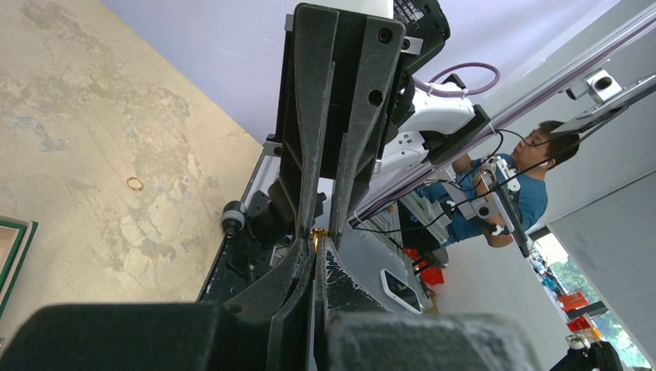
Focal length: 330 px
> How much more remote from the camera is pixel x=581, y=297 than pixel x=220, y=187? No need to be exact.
The depth gap between pixel x=220, y=187 and the farther pixel x=581, y=297 is 172 cm.
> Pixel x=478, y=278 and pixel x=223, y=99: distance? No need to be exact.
The distance separating pixel x=478, y=278 and pixel x=223, y=99 is roughly 239 cm.
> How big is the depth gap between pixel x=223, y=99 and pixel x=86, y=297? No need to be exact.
Taking pixel x=86, y=297 as the reference, pixel x=223, y=99 is farther away by 41 cm.
